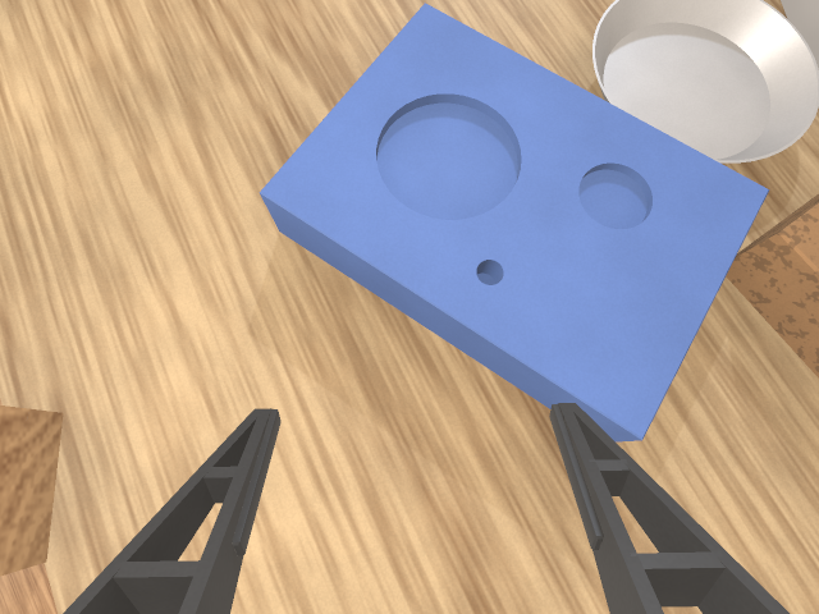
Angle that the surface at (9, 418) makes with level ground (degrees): 90
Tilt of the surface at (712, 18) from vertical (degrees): 34
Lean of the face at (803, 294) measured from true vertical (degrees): 0
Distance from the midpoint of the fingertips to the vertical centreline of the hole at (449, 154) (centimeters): 8.7
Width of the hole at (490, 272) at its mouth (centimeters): 0.8
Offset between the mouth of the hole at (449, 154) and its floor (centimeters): 0.5
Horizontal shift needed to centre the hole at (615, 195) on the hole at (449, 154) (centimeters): 5.6
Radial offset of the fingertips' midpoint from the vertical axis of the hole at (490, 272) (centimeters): 5.0
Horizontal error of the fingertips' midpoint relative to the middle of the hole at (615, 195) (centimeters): 9.7
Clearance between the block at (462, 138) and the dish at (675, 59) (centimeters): 0.5
